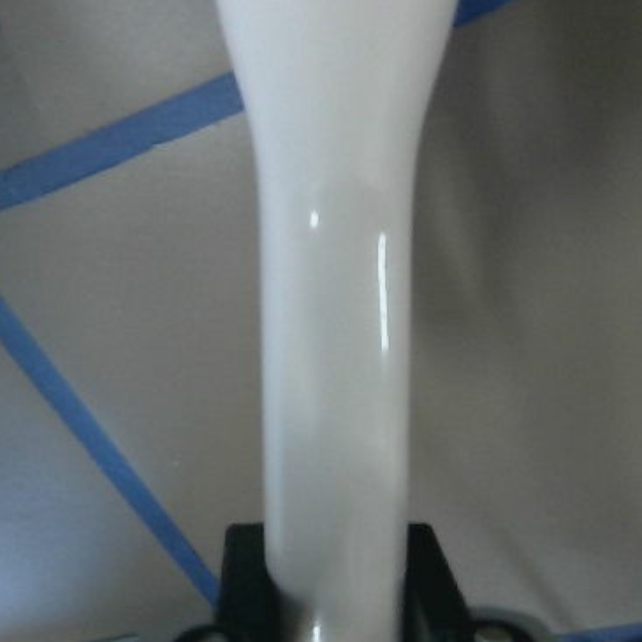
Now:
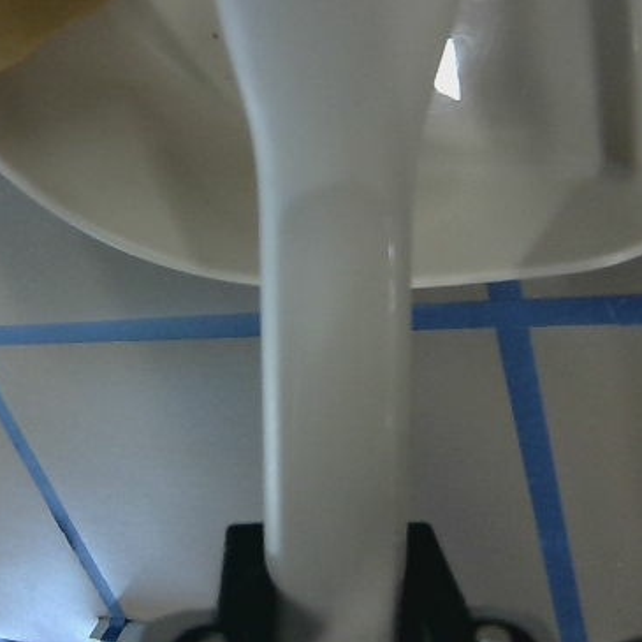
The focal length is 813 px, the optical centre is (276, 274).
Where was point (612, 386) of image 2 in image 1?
[69, 272]
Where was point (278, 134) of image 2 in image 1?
moved
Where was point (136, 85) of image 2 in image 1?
out of view
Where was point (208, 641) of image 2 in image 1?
on the gripper
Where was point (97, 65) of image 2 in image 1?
out of view
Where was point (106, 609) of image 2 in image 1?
out of view
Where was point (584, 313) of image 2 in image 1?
out of view
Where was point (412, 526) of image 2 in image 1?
on the gripper
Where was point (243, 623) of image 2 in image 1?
on the gripper
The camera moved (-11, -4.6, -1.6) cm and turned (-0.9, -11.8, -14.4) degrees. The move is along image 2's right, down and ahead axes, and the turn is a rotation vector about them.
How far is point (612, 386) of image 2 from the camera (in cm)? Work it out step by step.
Match in image 1: (69, 272)
Lens distortion: small
Without the rotation = (69, 272) rotated by (0.9, 11.8, 14.4) degrees = (247, 230)
Disparity in x = 247 − 612 = -365 px
Pixels from centre = 247 − 276 = -29 px
Depth = (focal length × move right − pixels from centre × move ahead) / disparity = (813 × (-11) − (-29) × (-1.6)) / (-365) = (-8943 − 46.4) / (-365) = -8989.4 / (-365) = 24.6 cm
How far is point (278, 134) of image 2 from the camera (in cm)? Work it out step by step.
Match in image 1: it moved, so can't triangulate
Estimated depth ≈ 12.3 cm
